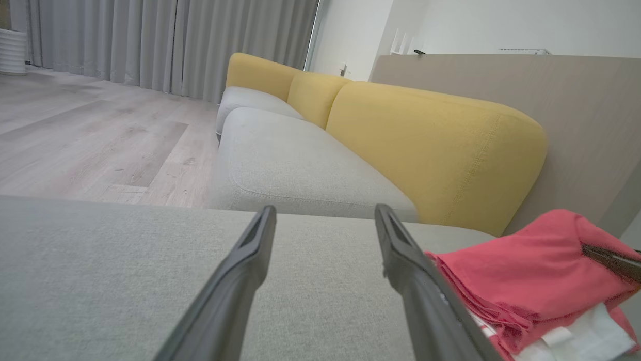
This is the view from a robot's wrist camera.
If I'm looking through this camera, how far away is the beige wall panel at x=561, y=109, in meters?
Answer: 0.748 m
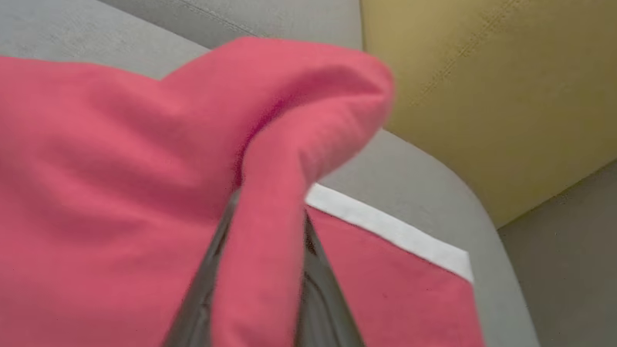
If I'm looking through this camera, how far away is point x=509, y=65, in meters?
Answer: 0.444 m
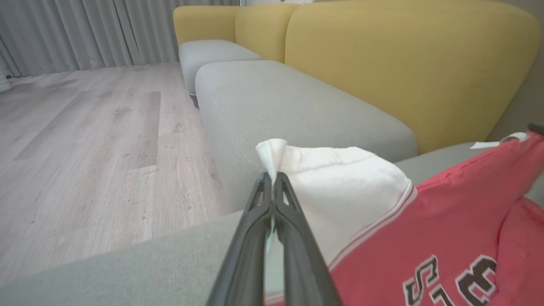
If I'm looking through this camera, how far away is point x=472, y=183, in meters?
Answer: 0.200 m
